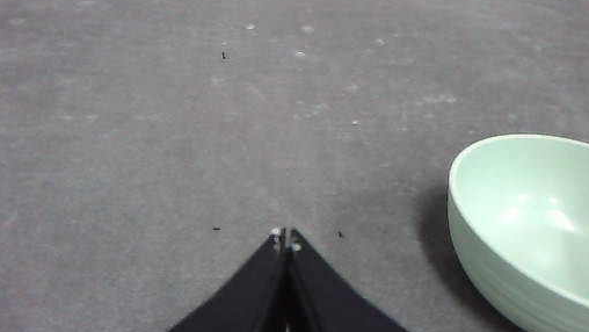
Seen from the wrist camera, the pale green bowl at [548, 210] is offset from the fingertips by 6.3 inches to the right.
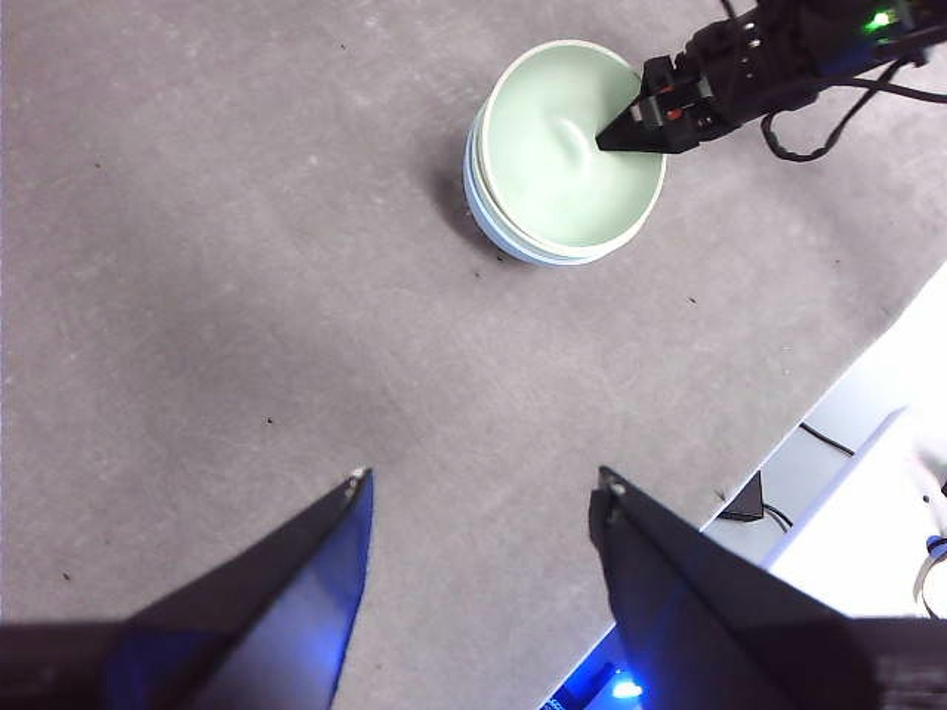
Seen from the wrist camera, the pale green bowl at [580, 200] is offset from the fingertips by 3.0 inches to the right.
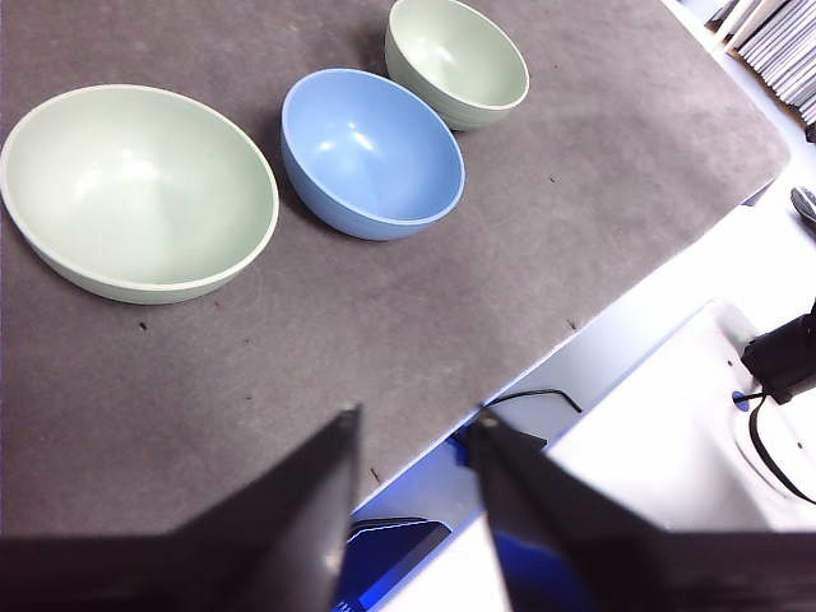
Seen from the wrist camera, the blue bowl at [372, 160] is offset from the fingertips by 1.4 inches to the left.
